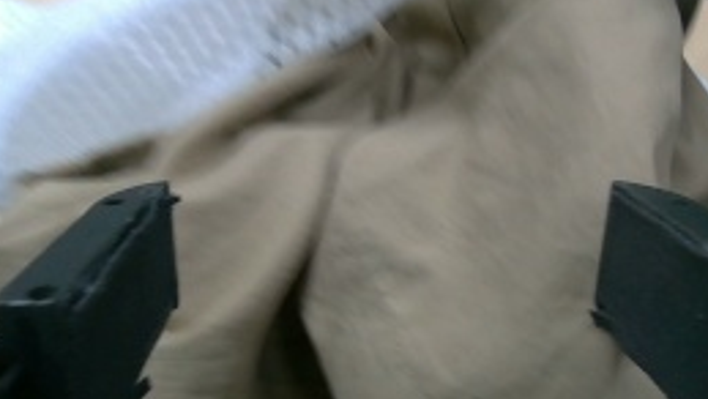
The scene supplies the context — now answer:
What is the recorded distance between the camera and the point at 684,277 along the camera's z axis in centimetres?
7.3

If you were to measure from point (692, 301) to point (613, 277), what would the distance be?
16 mm

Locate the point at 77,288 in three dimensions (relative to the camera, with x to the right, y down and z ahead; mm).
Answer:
(-30, 10, 64)

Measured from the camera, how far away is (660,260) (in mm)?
78

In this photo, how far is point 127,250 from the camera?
0.240ft

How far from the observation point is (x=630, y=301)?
84mm

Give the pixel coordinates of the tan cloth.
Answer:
[474, 187]

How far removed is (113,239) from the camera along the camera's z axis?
73 mm

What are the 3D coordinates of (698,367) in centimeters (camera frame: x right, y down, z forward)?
(4.0, 2.0, 7.1)

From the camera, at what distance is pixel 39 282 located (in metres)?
0.065

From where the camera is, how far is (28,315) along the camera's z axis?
6.1 cm

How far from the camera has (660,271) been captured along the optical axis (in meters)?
0.078
